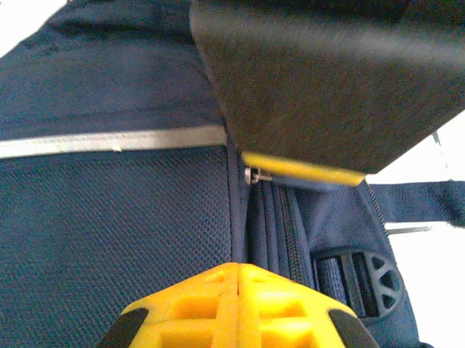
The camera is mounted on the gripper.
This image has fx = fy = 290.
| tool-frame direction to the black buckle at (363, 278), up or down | down |
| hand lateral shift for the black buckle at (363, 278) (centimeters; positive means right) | 5.6 |
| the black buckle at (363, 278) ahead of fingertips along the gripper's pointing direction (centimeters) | 2.2 |
